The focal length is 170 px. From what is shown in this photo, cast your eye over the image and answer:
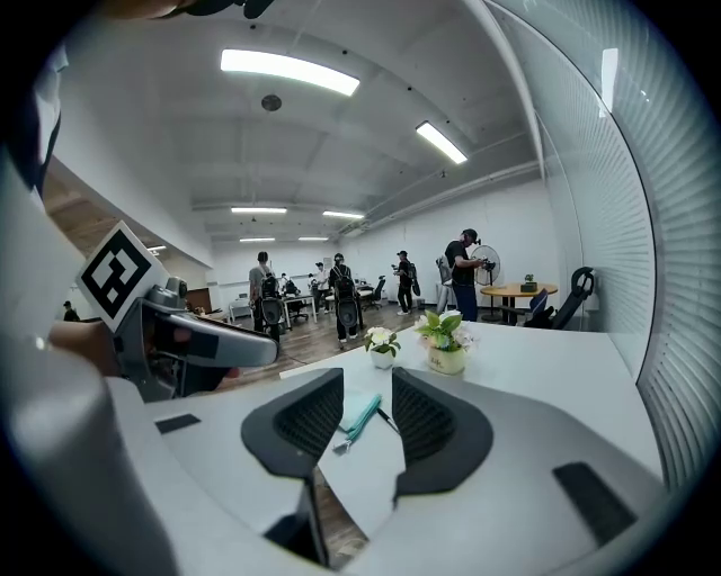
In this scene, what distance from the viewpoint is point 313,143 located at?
2.483m

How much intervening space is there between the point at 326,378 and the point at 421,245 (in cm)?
475.7

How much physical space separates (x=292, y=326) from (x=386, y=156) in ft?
14.984

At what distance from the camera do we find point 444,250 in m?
3.896

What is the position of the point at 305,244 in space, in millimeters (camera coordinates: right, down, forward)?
(-2164, -1534, 5973)

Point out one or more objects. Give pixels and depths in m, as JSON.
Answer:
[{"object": "pouch", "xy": [361, 414], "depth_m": 0.348}]

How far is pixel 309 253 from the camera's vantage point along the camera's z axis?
598.6cm

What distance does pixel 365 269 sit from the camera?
246.91 inches

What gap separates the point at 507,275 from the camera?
273.8 cm

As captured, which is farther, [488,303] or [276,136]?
[488,303]

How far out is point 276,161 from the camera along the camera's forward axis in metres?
2.668

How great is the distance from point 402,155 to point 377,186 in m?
1.176

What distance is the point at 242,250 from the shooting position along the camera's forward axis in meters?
5.248

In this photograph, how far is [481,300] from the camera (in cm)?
339.0

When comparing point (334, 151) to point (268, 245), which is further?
point (268, 245)

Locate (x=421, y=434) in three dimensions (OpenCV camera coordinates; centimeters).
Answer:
(2.9, 7.6, 6.8)

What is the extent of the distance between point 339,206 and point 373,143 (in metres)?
2.442

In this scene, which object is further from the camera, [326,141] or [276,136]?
[326,141]
